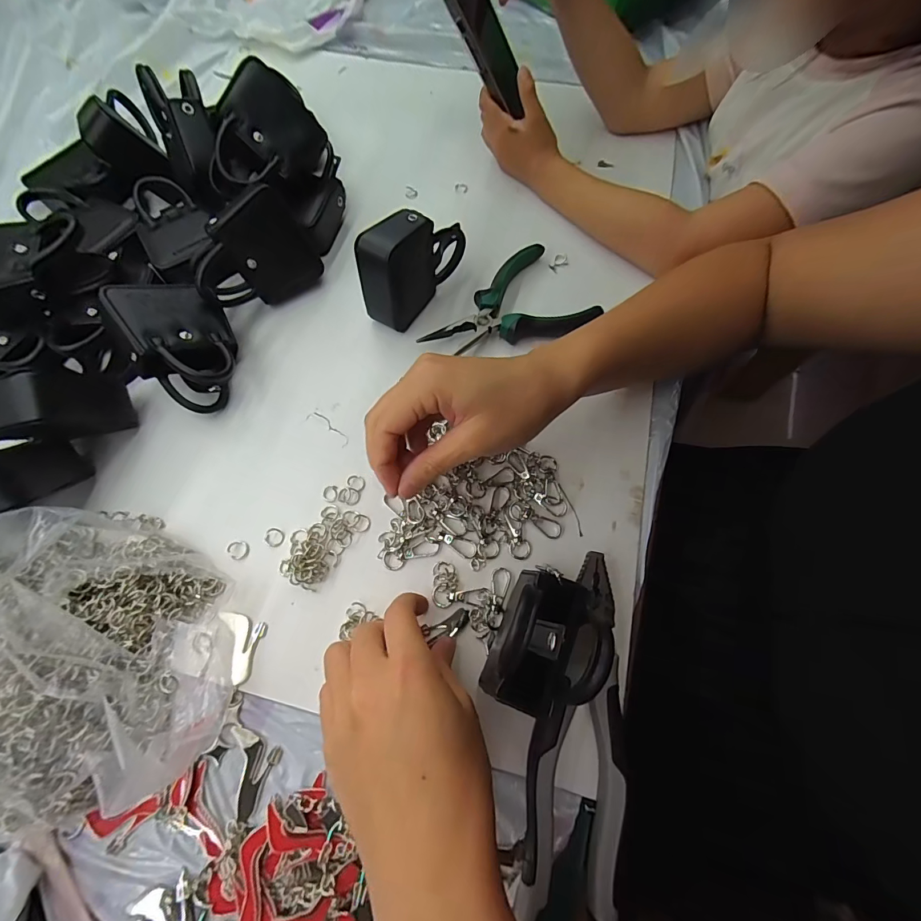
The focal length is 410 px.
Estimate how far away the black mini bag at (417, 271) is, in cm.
34.9
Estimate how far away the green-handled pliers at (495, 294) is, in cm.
35.8
